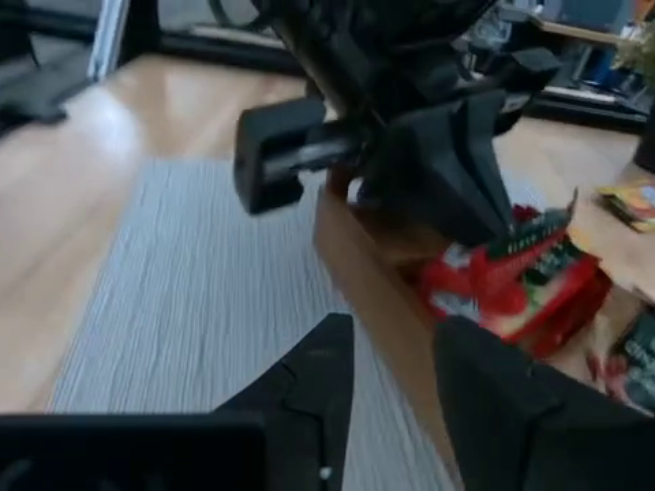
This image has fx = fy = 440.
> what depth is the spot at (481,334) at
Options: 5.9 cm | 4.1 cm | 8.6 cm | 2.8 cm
8.6 cm
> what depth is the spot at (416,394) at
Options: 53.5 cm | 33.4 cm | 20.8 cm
20.8 cm
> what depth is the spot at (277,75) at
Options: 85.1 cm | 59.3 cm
59.3 cm
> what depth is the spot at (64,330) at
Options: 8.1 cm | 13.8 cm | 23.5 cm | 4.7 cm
23.5 cm
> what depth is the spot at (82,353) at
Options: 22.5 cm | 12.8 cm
22.5 cm
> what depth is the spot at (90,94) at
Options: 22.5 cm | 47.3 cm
47.3 cm
